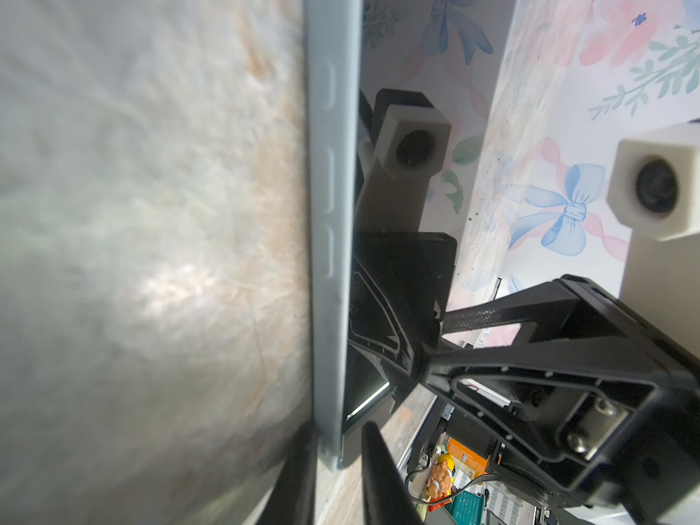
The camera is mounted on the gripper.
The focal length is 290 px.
Q: How far does pixel x=345, y=472 lie from the point of view of this shot? [metres]
A: 0.145 metres
Q: From the camera's point of view, is pixel x=644, y=350 more than 0.05 metres away? Write 1 for yes and 0 for no.
A: 1
Q: Could you estimate how far pixel x=383, y=494 is from the camera? [metres]
A: 0.064 metres
Q: pixel x=571, y=369 vs pixel x=331, y=236, which is further away
A: pixel x=571, y=369
Q: Is pixel x=610, y=152 more distant from the camera than 1 metre? Write 1 for yes and 0 for no.
A: 0
Q: What's the z-distance of pixel x=516, y=443 from the camera? [metres]
A: 0.134 metres
